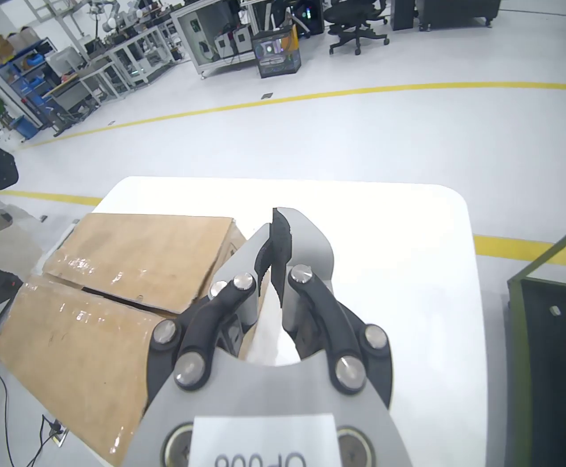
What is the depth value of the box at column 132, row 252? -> It's roughly 0.267 meters from the lens.
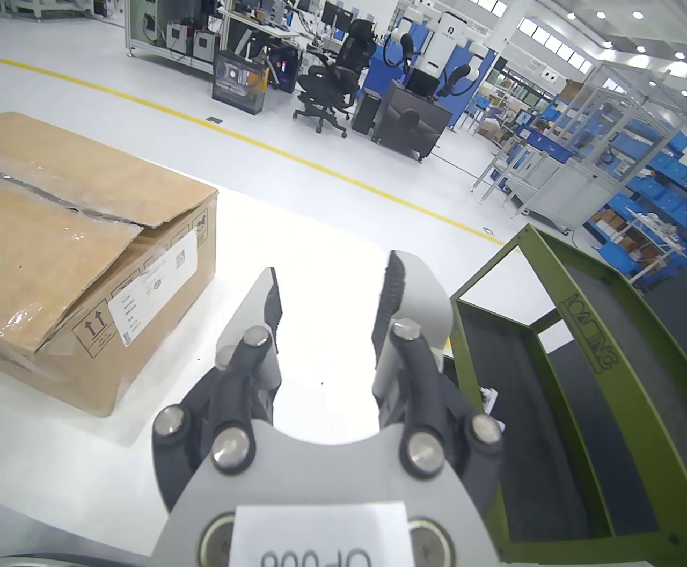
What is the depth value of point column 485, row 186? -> It's roughly 3.766 meters from the lens.
